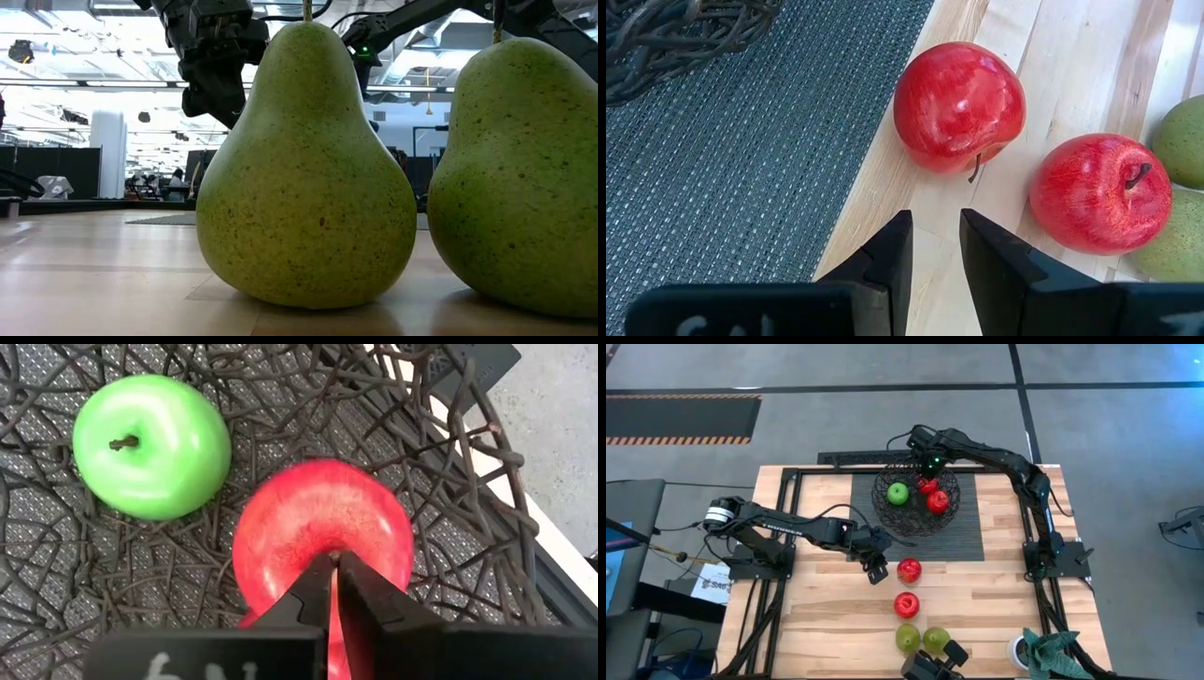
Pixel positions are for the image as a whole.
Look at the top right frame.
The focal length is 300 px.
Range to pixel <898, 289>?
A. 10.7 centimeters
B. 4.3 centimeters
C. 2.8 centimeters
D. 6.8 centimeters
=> D
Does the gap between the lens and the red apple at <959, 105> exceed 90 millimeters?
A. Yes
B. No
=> A
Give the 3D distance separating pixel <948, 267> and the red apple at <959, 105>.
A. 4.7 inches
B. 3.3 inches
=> A
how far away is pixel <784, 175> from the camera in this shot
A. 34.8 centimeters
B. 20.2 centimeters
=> B
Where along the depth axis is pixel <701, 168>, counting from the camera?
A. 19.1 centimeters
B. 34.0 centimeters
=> A
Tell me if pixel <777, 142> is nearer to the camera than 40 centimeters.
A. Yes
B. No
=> A
